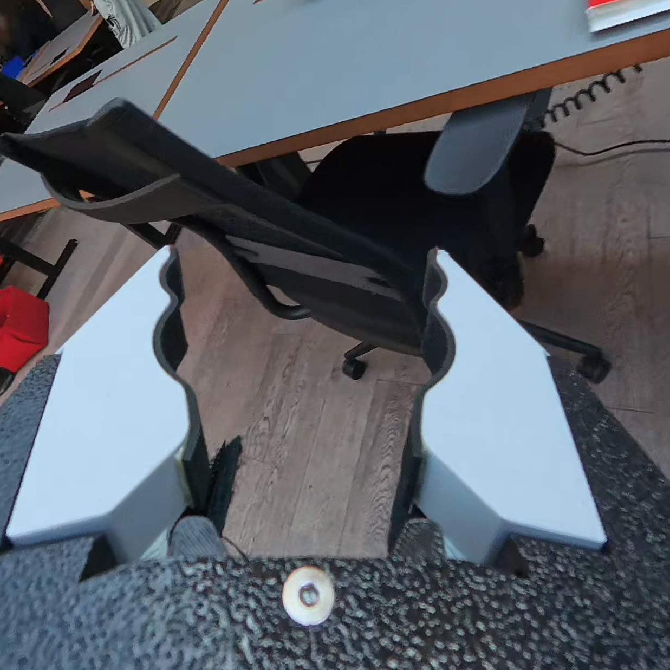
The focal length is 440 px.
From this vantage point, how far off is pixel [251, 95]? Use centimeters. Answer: roughly 80.9 centimeters
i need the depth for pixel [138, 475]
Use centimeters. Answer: roughly 6.7 centimeters
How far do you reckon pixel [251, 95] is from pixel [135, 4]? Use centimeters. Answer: roughly 323.1 centimeters
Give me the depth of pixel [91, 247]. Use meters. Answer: roughly 2.893 meters
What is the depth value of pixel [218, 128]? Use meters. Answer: roughly 0.817 meters
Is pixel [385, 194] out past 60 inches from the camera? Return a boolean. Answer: false
